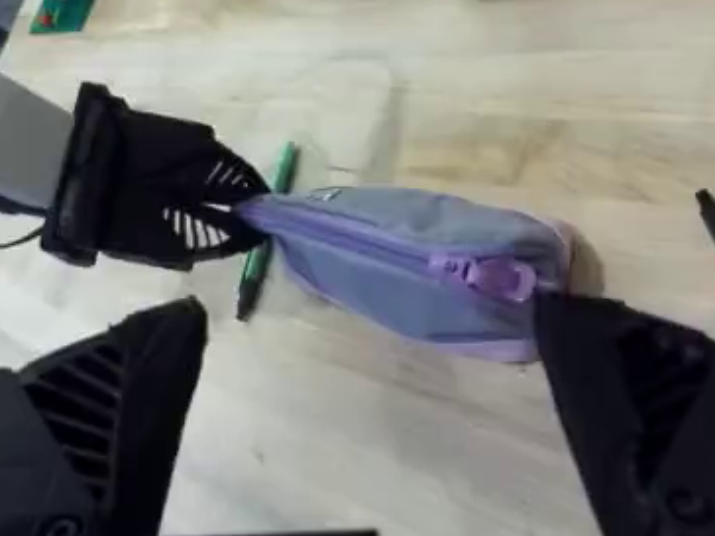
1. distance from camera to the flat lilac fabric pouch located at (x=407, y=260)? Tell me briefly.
34.3 cm.
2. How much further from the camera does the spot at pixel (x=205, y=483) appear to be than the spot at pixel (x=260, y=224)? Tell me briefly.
10.3 cm.
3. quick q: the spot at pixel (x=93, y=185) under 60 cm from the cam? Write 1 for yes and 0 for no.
1
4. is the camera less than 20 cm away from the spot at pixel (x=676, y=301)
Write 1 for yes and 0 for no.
0
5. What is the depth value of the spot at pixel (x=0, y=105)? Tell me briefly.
Looks like 36.3 cm.
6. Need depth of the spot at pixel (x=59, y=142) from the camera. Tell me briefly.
About 40.3 cm.
